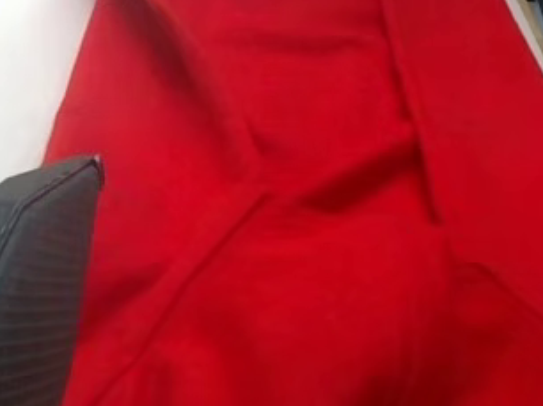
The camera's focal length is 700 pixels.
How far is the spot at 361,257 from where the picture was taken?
It's roughly 19.7 centimeters from the lens.
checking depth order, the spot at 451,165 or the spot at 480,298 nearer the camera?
The spot at 480,298, by the look of it.
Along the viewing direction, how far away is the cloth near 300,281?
That's 18.8 centimeters.
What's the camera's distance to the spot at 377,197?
Looks like 22.3 centimeters.
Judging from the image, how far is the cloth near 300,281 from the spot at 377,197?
About 4.9 centimeters.
